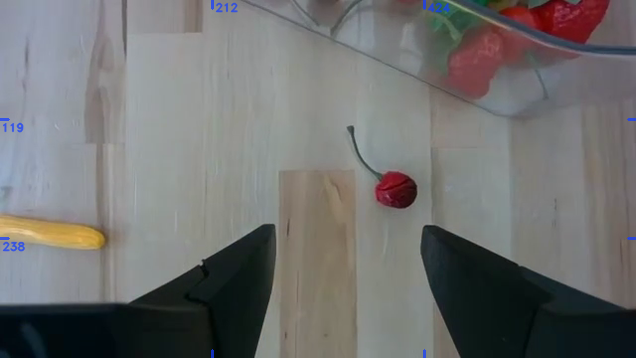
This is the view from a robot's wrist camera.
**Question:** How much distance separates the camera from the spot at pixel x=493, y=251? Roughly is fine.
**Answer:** In this image, the depth of the spot at pixel x=493, y=251 is roughly 0.18 m.

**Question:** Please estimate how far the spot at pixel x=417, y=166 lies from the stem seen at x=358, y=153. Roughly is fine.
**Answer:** The direct distance between the spot at pixel x=417, y=166 and the stem seen at x=358, y=153 works out to 0.04 m.

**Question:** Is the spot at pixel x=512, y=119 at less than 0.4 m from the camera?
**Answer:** Yes

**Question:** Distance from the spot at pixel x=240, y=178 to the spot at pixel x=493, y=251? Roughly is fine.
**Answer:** The straight-line distance between the spot at pixel x=493, y=251 and the spot at pixel x=240, y=178 is 0.15 m.

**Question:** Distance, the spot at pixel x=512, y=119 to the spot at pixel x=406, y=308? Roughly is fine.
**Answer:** Taking depth into account, the spot at pixel x=512, y=119 and the spot at pixel x=406, y=308 are 0.13 m apart.

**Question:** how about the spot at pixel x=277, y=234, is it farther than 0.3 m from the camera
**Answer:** No

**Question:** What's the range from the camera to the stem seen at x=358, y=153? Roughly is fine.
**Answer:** The stem seen at x=358, y=153 sits 0.18 m from the camera.

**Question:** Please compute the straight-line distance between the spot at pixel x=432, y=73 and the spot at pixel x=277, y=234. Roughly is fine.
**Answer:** The real-world distance between the spot at pixel x=432, y=73 and the spot at pixel x=277, y=234 is approximately 0.13 m.

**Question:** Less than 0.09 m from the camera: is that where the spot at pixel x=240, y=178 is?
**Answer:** No

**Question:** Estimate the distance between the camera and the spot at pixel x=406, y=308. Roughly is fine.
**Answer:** The spot at pixel x=406, y=308 is at a depth of 0.18 m.

